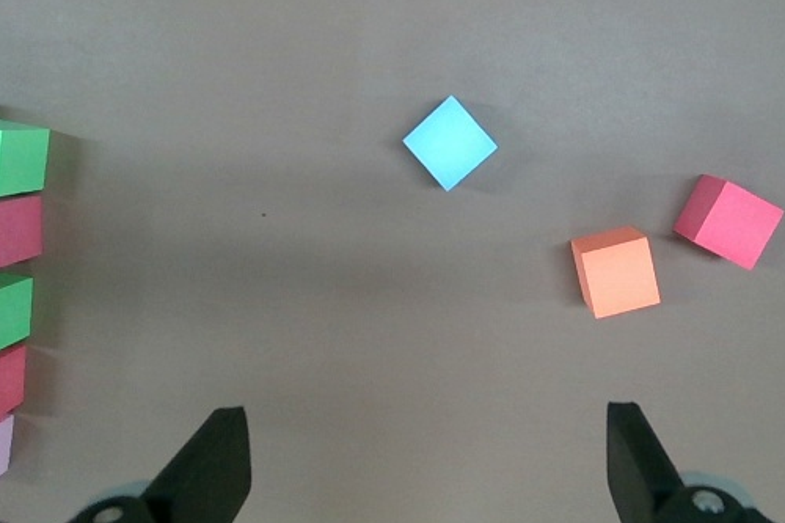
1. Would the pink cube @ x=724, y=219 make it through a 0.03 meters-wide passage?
No.
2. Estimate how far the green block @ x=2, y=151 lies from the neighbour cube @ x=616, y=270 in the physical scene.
Straight-line distance, the neighbour cube @ x=616, y=270 to the green block @ x=2, y=151: 0.548 meters.
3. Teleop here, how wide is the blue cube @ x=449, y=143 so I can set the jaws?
Width-wise, the blue cube @ x=449, y=143 comes in at 0.059 meters.
